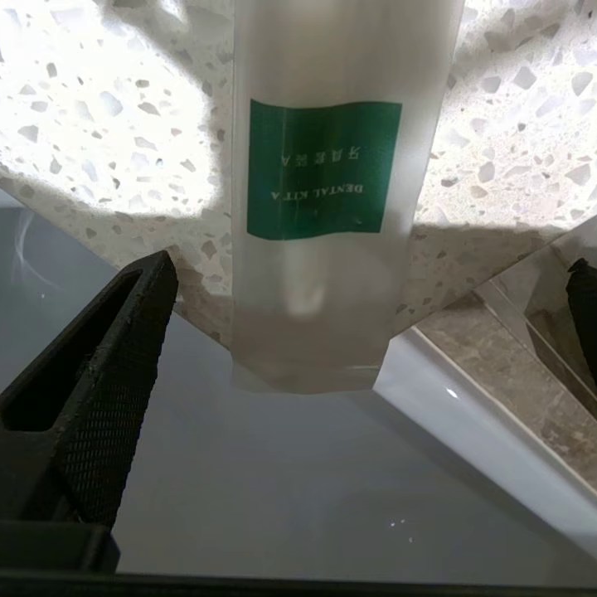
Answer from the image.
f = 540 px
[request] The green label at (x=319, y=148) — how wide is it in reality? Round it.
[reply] 3 cm
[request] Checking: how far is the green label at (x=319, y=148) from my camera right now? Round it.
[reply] 10 cm
